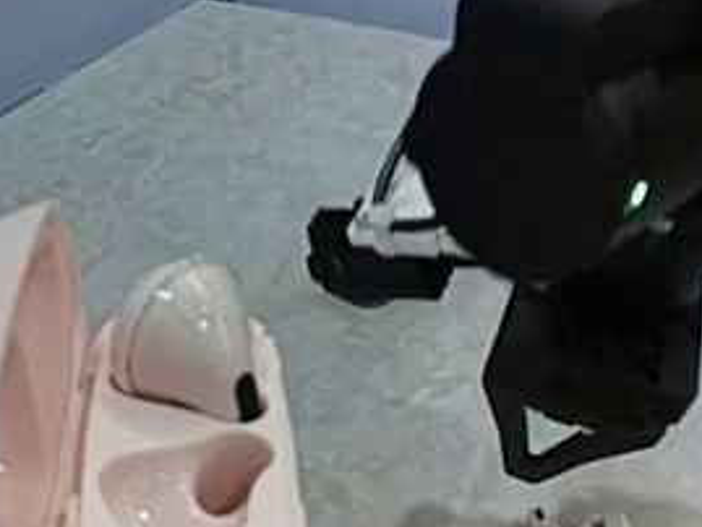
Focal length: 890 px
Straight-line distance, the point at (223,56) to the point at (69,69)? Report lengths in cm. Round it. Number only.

16

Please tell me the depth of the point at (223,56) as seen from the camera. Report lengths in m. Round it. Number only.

0.88

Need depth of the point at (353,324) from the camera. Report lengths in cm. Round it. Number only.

56

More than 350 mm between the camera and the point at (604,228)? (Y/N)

N

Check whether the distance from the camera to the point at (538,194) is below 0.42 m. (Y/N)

Y

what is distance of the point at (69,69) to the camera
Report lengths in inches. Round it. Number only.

34

